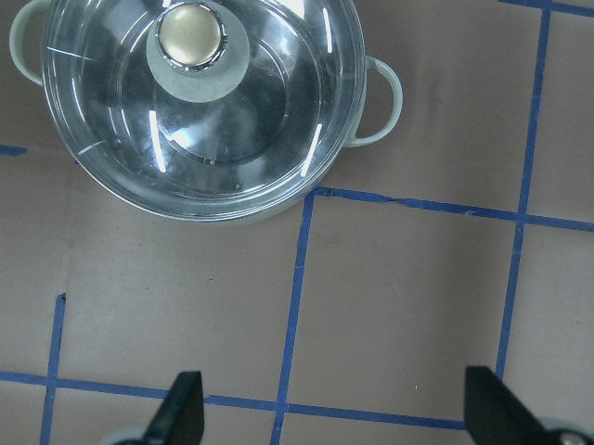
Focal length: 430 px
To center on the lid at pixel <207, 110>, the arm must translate left.
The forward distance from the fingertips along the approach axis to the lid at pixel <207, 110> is 26 centimeters.
